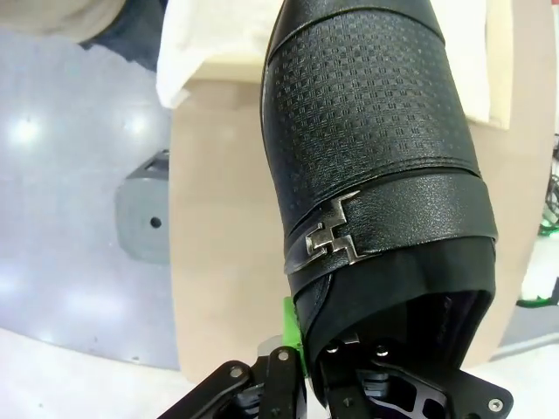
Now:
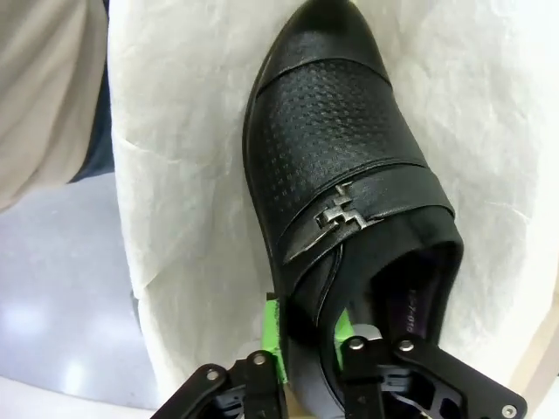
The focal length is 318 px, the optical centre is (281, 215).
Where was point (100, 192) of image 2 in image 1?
[104, 120]
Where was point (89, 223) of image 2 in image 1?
[87, 149]
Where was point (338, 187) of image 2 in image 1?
moved
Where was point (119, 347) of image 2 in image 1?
[92, 283]
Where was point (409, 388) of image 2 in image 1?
on the gripper
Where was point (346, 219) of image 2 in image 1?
moved
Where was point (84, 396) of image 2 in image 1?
[49, 340]
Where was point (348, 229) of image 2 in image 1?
moved
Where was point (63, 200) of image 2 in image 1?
[67, 125]
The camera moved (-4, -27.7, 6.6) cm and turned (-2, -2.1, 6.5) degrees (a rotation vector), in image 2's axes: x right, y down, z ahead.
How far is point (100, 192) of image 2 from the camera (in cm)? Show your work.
Same point in image 1: (104, 120)
Lens distortion: too large to triangulate
Depth ≈ 113.8 cm
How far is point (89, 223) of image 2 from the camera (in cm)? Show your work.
Same point in image 1: (87, 149)
Lens distortion: too large to triangulate
Depth ≈ 117.8 cm
